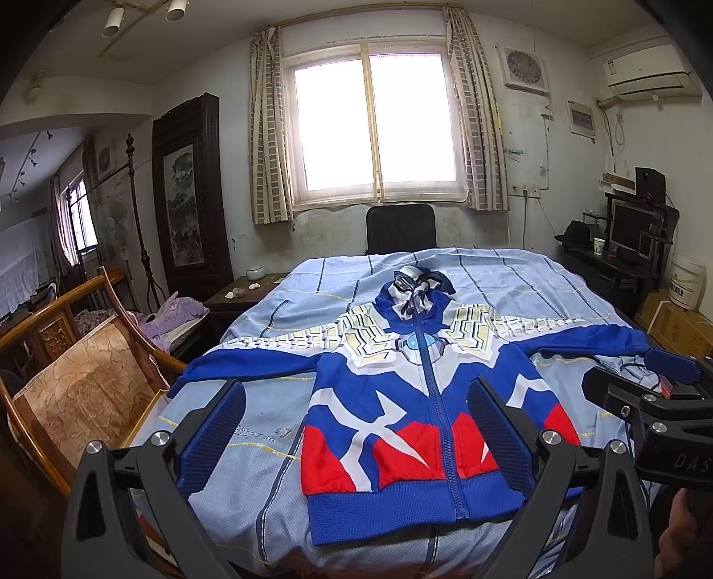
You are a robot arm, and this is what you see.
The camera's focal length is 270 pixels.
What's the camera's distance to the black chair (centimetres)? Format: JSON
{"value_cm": 162.4}

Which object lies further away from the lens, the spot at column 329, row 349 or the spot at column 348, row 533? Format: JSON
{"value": "spot at column 329, row 349"}

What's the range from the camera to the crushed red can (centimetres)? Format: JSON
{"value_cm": null}

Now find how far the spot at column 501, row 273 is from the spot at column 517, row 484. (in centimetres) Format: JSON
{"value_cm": 82.0}

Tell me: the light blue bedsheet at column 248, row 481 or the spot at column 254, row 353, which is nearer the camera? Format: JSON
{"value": "light blue bedsheet at column 248, row 481"}

